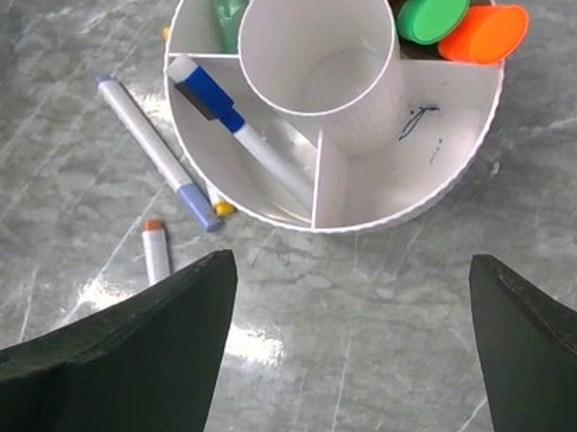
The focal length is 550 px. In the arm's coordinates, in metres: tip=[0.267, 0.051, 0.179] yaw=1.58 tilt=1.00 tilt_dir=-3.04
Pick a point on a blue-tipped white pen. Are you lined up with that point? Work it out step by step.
Blue-tipped white pen: pixel (112, 89)
Going straight down, the gripper lands at: (404, 263)
Error right in the image ~ -0.181 m
Error up in the image ~ 0.107 m
Image right, in the arm's axes = (cos(yaw), sin(yaw)) = (cos(1.58), sin(1.58)) = (-0.009, 1.000)
Image up, in the arm's axes = (-sin(yaw), cos(yaw)) = (-1.000, -0.009)
Move = error right * image right + error up * image up = -0.181 * (-0.009, 1.000) + 0.107 * (-1.000, -0.009) = (-0.105, -0.182) m
Target = tip + move = (0.267, 0.051) + (-0.105, -0.182) = (0.162, -0.131) m
Distance to move = sqrt((-0.105)**2 + (-0.182)**2) = 0.210 m
Lined up (within 0.02 m)? 0.210 >= 0.02, so no
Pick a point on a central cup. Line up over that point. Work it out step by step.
Central cup: pixel (319, 41)
Going straight down, the gripper lands at: (404, 263)
Error right in the image ~ -0.038 m
Error up in the image ~ 0.113 m
Image right, in the arm's axes = (cos(yaw), sin(yaw)) = (cos(1.58), sin(1.58)) = (-0.009, 1.000)
Image up, in the arm's axes = (-sin(yaw), cos(yaw)) = (-1.000, -0.009)
Move = error right * image right + error up * image up = -0.038 * (-0.009, 1.000) + 0.113 * (-1.000, -0.009) = (-0.113, -0.039) m
Target = tip + move = (0.267, 0.051) + (-0.113, -0.039) = (0.154, 0.012) m
Distance to move = sqrt((-0.113)**2 + (-0.039)**2) = 0.120 m
Lined up before the move (within 0.02 m)? 0.120 >= 0.02, so no
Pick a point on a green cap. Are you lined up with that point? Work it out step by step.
Green cap: pixel (434, 11)
Going straight down, the gripper lands at: (404, 263)
Error right in the image ~ 0.023 m
Error up in the image ~ 0.093 m
Image right, in the arm's axes = (cos(yaw), sin(yaw)) = (cos(1.58), sin(1.58)) = (-0.009, 1.000)
Image up, in the arm's axes = (-sin(yaw), cos(yaw)) = (-1.000, -0.009)
Move = error right * image right + error up * image up = 0.023 * (-0.009, 1.000) + 0.093 * (-1.000, -0.009) = (-0.093, 0.022) m
Target = tip + move = (0.267, 0.051) + (-0.093, 0.022) = (0.174, 0.073) m
Distance to move = sqrt((-0.093)**2 + 0.022**2) = 0.096 m
Lined up (within 0.02 m)? 0.096 >= 0.02, so no
